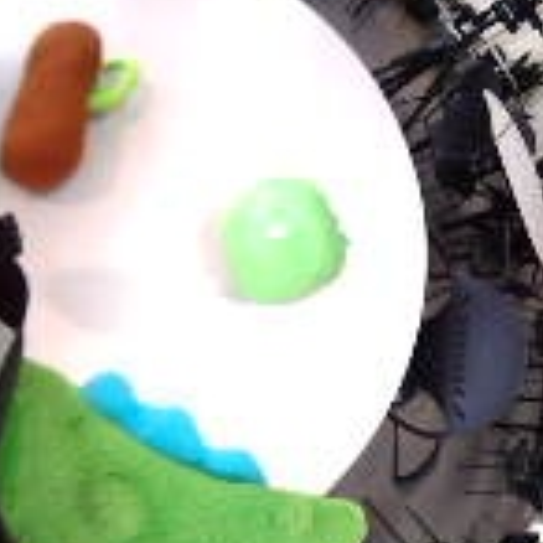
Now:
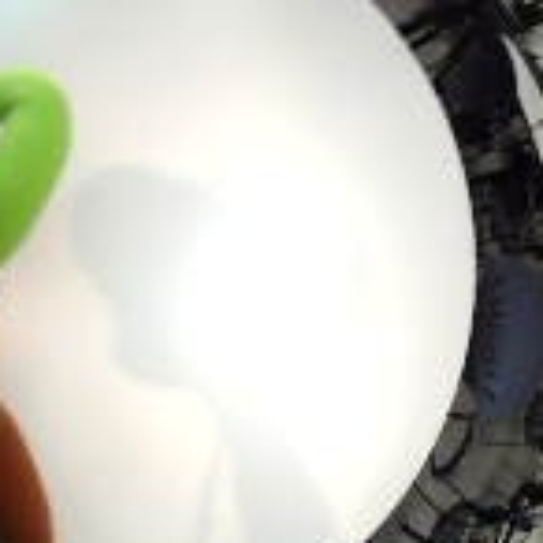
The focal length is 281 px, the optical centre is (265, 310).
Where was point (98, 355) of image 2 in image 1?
[109, 243]
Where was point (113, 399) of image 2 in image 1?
[111, 273]
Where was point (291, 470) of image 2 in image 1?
[232, 377]
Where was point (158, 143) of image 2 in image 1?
[171, 134]
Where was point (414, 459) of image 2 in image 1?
[354, 418]
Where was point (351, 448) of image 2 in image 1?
[287, 376]
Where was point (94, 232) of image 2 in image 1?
[125, 174]
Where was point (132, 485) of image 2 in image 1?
[104, 342]
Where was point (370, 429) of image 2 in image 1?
[304, 365]
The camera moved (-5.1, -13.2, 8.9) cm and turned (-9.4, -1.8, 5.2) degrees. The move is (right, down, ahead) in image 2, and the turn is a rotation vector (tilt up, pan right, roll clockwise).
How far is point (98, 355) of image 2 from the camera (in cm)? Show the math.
Same point in image 1: (109, 243)
Lens distortion: too large to triangulate
Estimated depth ~ 17.4 cm
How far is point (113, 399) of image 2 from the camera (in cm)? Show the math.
Same point in image 1: (111, 273)
Lens distortion: too large to triangulate
Estimated depth ~ 17.8 cm
